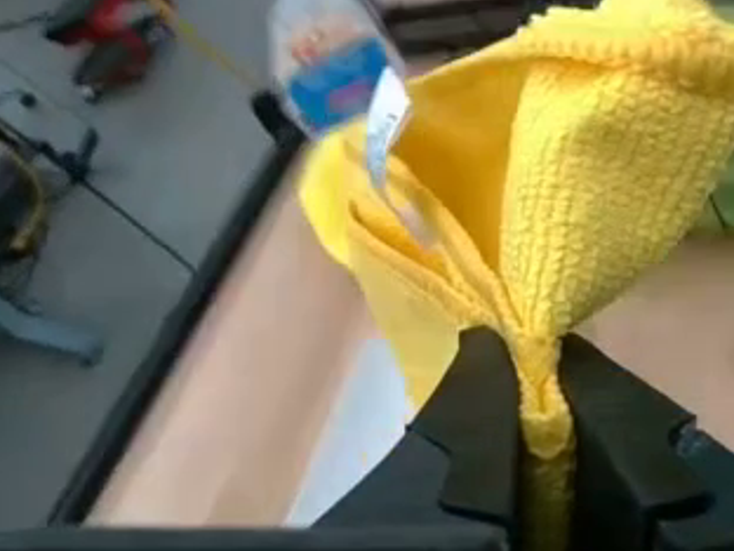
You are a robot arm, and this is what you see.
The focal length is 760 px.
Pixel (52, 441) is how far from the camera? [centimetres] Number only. 206
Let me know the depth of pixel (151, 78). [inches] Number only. 128
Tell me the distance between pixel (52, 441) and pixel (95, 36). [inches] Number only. 74
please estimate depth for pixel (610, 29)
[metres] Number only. 0.09
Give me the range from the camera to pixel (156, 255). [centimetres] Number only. 239
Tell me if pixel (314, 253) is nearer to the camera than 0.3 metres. No
